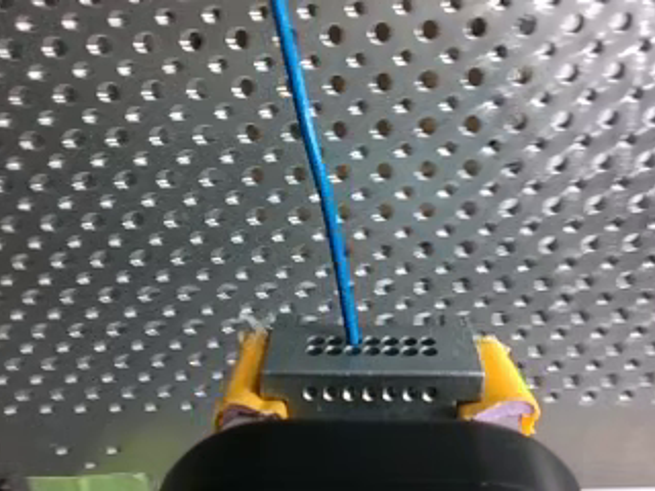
Query: The connector at pixel <371, 367> — depth? (in centimetres) A rough figure will do.
Result: 12
Query: What's the distance to pixel <154, 320> from the camera position? (in centimetres) A rough figure will do.
Result: 32
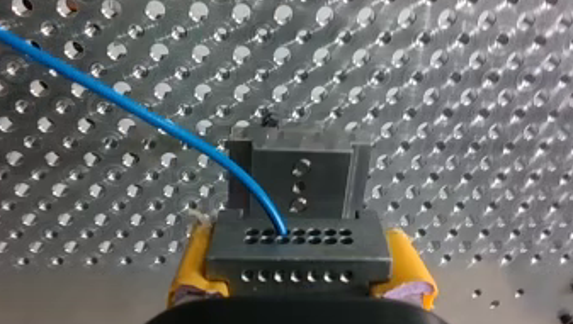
Query: The perforated table at pixel <482, 77> — depth? (in centimetres) A rough figure will do.
Result: 27
Query: What's the distance to the connector at pixel <300, 258> from the camera position? (in centimetres) A rough figure will do.
Result: 14
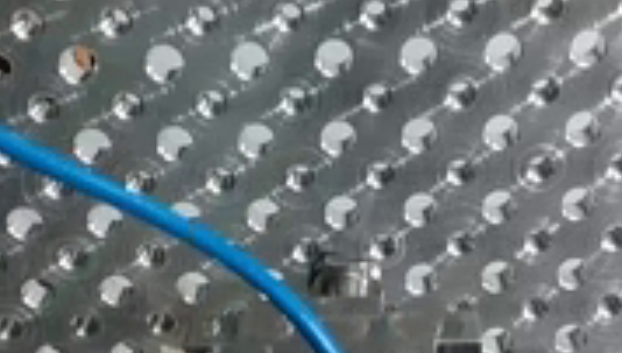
Query: Pixel <33, 330> — depth? (in centimetres) A rough figure will do.
Result: 28
Query: What's the distance to pixel <445, 232> from the camera position? (in centimetres) A rough figure will do.
Result: 27
